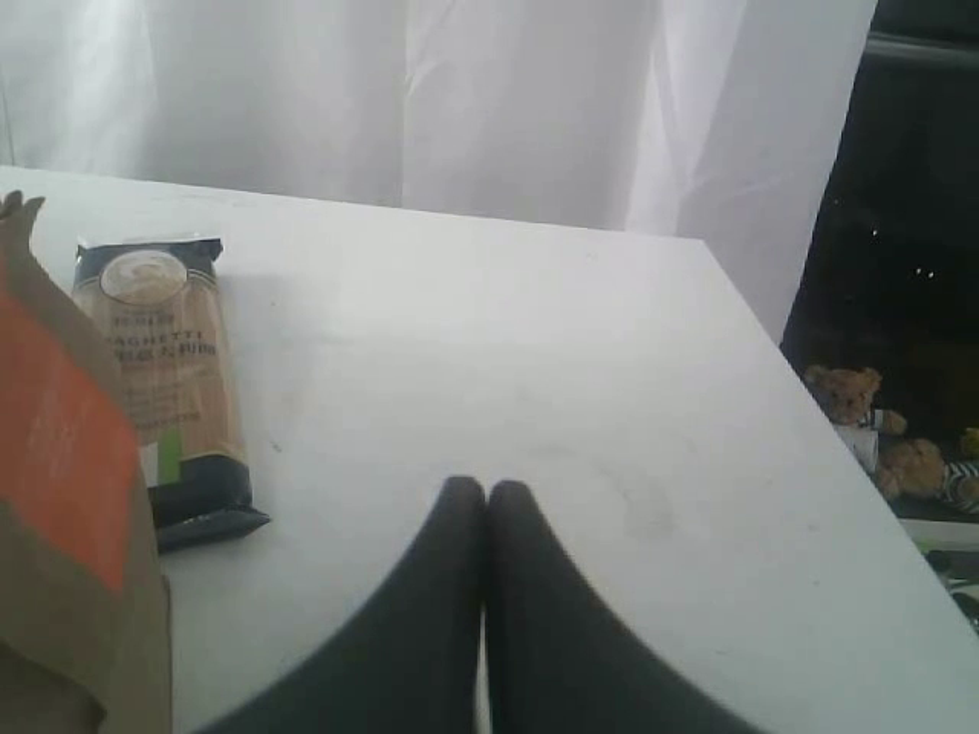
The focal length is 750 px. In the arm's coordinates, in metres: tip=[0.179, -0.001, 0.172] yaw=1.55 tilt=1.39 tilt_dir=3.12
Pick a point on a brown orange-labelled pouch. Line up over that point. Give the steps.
Brown orange-labelled pouch: at (150, 297)
Going straight down, the gripper lands: below the image
Error right in the image ≈ -0.197 m
Error up in the image ≈ 0.328 m
Image right, in the arm's axes = (cos(yaw), sin(yaw)) = (cos(1.55), sin(1.55)) = (0.021, 1.000)
Image up, in the arm's axes = (-sin(yaw), cos(yaw)) = (-1.000, 0.021)
Move = error right · image right + error up · image up = -0.197 · (0.021, 1.000) + 0.328 · (-1.000, 0.021) = (-0.332, -0.190) m
Goal = tip + move = (0.179, -0.001) + (-0.332, -0.190) = (-0.153, -0.191) m
Length of the move = √((-0.332)² + (-0.190)²) = 0.383 m
Lined up before the move (within 0.02 m)? 0.383 ≥ 0.02, so no
